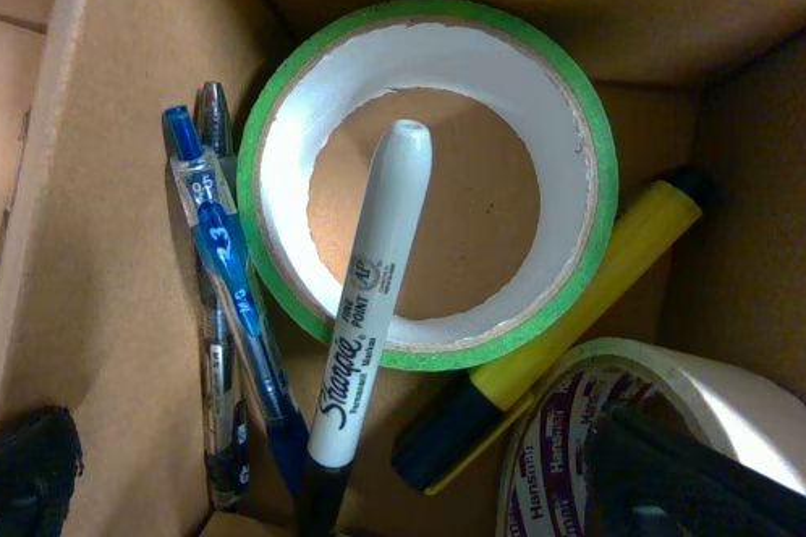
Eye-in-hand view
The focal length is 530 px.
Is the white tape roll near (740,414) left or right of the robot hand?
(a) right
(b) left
a
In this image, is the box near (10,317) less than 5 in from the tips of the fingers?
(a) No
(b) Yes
b
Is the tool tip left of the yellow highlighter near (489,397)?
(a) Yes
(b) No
a
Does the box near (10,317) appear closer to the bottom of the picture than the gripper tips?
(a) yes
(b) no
b
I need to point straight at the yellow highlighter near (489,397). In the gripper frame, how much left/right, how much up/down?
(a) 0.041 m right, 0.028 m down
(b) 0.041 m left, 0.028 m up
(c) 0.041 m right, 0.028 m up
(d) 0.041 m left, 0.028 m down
a
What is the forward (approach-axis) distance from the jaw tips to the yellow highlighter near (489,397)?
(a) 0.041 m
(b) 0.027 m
a
